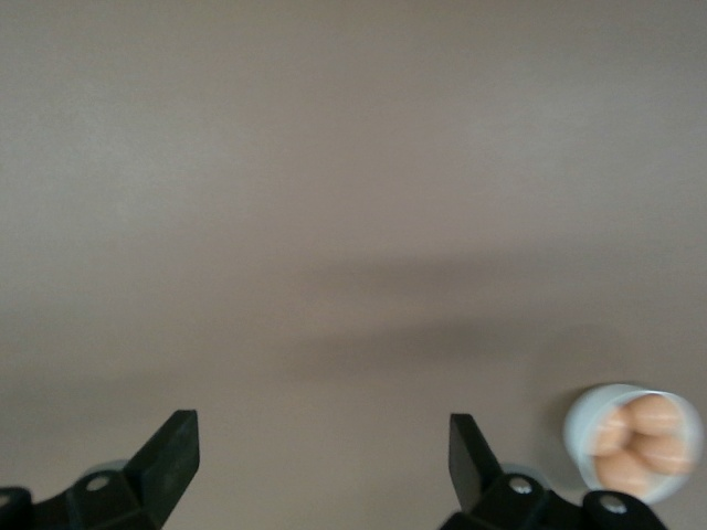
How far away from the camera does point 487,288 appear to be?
414mm

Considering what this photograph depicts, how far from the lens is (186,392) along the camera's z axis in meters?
0.387

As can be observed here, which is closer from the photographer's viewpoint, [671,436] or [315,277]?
[315,277]

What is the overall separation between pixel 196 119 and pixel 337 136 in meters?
0.119

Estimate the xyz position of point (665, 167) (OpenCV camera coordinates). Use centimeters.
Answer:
(30.9, -9.9, 42.2)

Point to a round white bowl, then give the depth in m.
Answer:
(580, 428), 0.423 m

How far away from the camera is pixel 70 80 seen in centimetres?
33.7

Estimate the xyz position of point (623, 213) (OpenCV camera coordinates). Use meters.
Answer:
(0.267, -0.053, 0.423)

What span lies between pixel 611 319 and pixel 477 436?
1.260 feet

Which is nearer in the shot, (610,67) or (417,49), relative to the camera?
(417,49)

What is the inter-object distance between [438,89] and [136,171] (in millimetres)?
269

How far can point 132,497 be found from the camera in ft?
0.342

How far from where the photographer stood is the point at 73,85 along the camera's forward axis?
338mm

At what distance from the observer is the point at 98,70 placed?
13.35 inches

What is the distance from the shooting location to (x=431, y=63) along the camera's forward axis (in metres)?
0.375

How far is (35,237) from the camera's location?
0.350 meters

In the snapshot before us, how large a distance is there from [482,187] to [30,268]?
1.310 feet

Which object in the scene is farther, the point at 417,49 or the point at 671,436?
the point at 671,436
